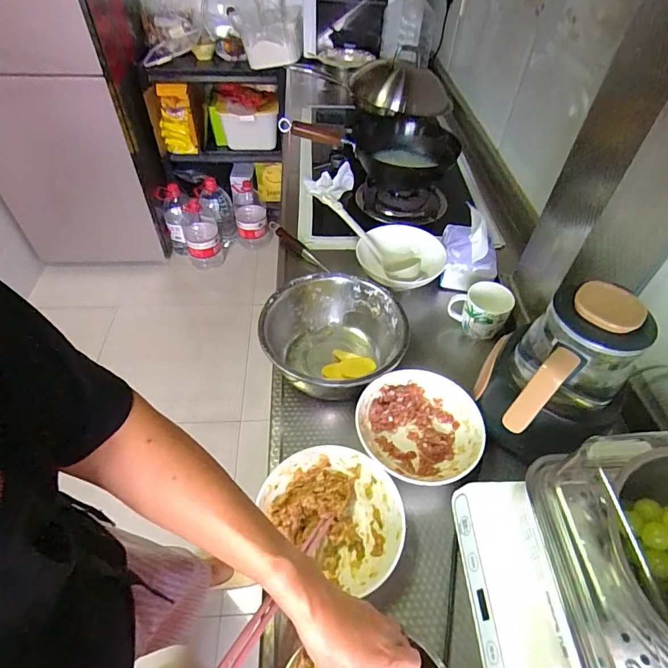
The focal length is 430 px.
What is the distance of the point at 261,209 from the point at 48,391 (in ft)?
6.361

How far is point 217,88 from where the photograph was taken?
181.8 centimetres

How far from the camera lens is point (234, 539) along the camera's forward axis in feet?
1.175

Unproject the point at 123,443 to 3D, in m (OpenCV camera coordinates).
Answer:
(-0.164, 0.085, 0.331)

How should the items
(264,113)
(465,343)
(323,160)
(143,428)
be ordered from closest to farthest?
(143,428) → (465,343) → (323,160) → (264,113)

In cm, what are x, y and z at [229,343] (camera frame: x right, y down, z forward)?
(-43.8, 4.2, 178.1)

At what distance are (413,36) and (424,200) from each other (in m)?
0.876

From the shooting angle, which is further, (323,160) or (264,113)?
(264,113)

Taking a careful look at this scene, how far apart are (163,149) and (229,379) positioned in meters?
1.147

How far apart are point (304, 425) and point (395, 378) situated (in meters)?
0.159

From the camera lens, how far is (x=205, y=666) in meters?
1.066

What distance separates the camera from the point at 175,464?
0.345 meters

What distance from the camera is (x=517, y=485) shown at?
0.533 meters

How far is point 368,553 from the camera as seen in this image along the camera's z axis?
523mm

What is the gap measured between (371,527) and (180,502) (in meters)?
0.287

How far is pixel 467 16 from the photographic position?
1.686 m

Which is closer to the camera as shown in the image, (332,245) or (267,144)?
(332,245)

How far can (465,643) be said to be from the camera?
490 millimetres

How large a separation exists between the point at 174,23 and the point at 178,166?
0.570m

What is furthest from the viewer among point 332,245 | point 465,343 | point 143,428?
point 332,245

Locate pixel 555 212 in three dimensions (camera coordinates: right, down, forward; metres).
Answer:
(0.387, -0.212, 0.743)

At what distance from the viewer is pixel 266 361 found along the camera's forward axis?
165.0 centimetres

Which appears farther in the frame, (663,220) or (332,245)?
(332,245)
